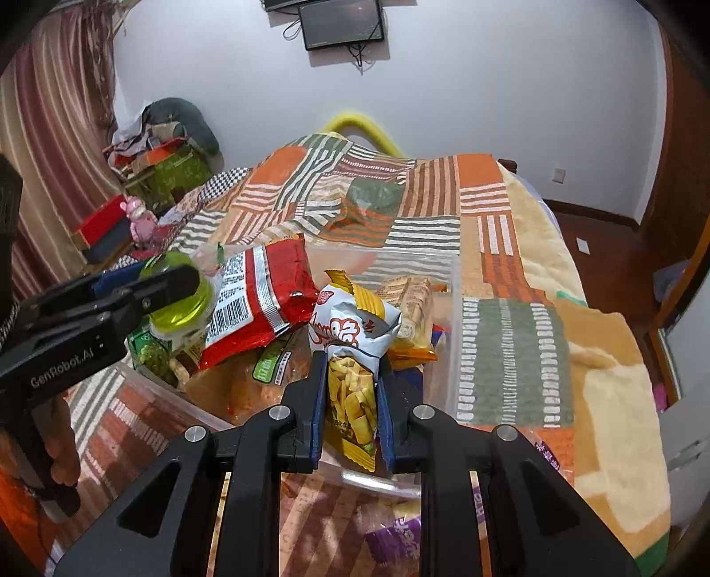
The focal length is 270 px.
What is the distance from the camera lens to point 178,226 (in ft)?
2.831

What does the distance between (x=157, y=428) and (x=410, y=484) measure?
219mm

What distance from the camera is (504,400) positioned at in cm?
16.6

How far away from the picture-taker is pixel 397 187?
0.543m

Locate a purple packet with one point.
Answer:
(395, 539)

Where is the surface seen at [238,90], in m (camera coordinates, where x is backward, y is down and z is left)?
(-1.174, -1.193, 0.633)

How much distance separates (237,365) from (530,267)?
40.3 cm

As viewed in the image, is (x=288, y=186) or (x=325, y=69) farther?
(x=325, y=69)

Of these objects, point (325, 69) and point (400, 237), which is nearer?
point (400, 237)

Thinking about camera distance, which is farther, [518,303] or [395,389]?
[518,303]

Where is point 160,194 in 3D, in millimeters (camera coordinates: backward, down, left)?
(-1253, -591, 1091)

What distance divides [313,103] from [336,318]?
1546 millimetres

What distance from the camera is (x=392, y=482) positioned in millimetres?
88

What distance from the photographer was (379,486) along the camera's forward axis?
8.7cm

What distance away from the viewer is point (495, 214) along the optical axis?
17.11 inches

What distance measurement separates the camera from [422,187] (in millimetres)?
550

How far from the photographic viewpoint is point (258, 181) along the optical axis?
0.645 metres

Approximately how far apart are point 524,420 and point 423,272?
134mm
